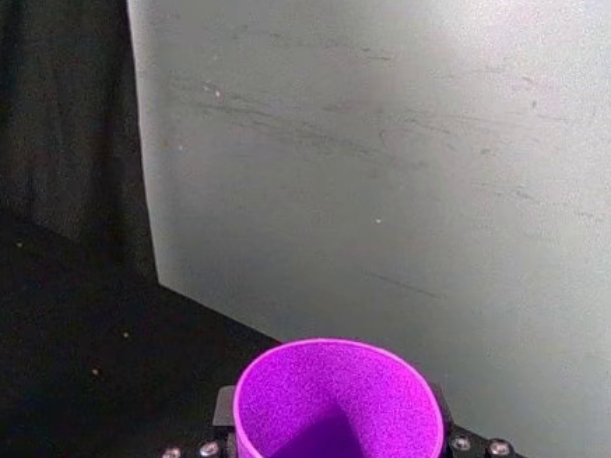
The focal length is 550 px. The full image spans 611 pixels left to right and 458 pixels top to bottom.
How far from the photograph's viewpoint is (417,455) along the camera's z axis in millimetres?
151

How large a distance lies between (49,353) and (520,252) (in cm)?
56.9

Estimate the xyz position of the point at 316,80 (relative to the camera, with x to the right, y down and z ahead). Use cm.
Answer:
(1.6, -22.0, 80.4)

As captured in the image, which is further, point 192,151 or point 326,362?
point 192,151

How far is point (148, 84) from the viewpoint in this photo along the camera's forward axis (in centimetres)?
99.4

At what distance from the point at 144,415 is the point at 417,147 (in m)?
0.483

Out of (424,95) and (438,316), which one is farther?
(438,316)

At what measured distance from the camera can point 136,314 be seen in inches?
24.05

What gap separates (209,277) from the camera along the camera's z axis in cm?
107.0

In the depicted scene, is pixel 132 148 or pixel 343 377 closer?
pixel 343 377

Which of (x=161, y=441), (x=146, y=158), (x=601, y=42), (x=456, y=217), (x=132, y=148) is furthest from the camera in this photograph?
(x=146, y=158)

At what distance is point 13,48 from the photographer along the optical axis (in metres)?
0.856

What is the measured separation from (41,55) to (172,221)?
37.7 cm

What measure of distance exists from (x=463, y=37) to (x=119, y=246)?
2.226 feet

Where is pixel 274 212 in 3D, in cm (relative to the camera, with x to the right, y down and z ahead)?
(-5.2, -2.8, 92.5)

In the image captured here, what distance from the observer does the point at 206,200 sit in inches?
39.54

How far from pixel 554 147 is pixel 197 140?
582 millimetres

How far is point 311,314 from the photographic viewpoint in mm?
954

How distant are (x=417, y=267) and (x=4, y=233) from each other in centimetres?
59.2

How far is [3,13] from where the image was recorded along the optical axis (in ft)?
2.713

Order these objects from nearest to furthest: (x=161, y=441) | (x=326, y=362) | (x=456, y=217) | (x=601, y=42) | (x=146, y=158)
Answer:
(x=326, y=362), (x=161, y=441), (x=601, y=42), (x=456, y=217), (x=146, y=158)

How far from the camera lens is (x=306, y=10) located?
779 mm

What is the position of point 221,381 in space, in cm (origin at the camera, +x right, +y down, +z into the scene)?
(-8.0, 14.5, 52.8)
